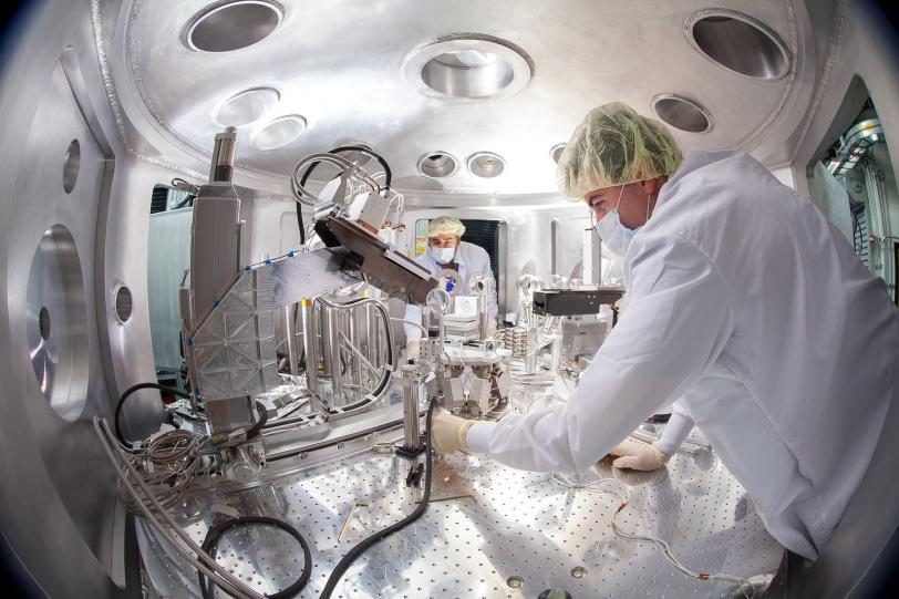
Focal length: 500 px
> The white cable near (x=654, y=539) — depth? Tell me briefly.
Roughly 92.8 centimetres.
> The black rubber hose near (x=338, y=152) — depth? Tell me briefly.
Roughly 131.4 centimetres.
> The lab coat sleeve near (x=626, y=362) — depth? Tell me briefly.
Roughly 74.4 centimetres.
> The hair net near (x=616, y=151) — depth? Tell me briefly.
Roughly 102.4 centimetres.
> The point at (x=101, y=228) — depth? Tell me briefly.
Roughly 107.3 centimetres.
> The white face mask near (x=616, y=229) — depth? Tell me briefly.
Roughly 109.0 centimetres.
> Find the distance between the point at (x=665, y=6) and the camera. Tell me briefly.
Roughly 99.5 centimetres.
